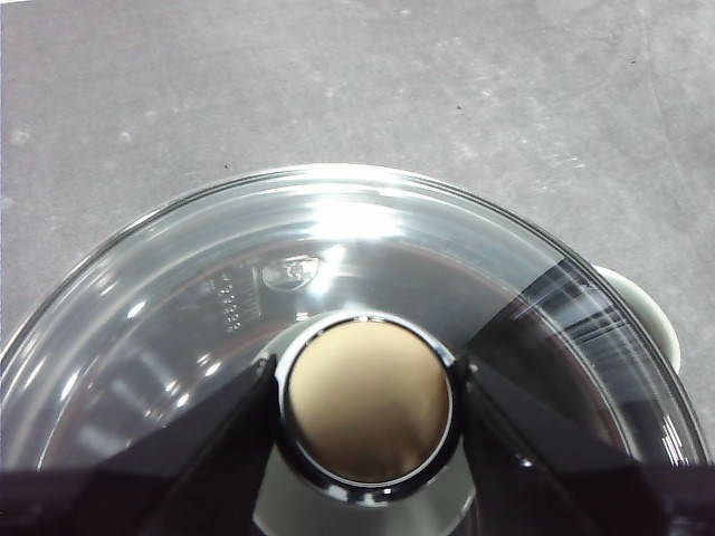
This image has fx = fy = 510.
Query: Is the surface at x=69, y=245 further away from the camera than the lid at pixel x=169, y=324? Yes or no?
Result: yes
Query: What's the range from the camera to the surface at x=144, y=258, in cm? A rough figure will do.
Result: 18 cm
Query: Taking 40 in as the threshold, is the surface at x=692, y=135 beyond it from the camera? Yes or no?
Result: no
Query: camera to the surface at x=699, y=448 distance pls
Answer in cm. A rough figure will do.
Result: 16 cm
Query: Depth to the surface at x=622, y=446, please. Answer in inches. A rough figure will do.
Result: 7 in
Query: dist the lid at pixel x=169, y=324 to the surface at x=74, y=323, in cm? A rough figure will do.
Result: 3 cm
